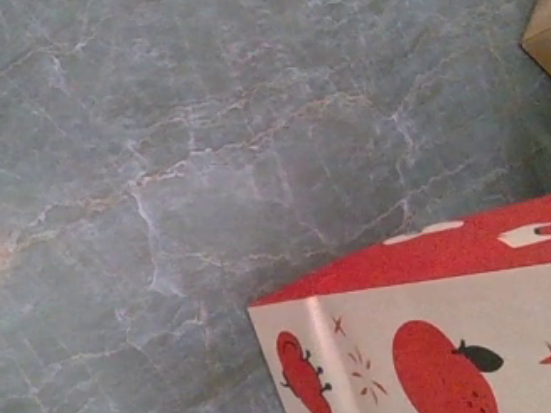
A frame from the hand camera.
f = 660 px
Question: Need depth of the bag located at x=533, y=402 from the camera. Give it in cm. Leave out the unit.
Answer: 16.1

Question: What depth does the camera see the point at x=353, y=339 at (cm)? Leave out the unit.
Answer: 22.2

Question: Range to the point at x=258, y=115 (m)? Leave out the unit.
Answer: 0.306

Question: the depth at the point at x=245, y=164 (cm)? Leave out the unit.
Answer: 29.7

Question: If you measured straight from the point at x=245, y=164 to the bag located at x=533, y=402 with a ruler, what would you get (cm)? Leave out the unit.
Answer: 16.9

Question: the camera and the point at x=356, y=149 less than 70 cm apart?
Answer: yes

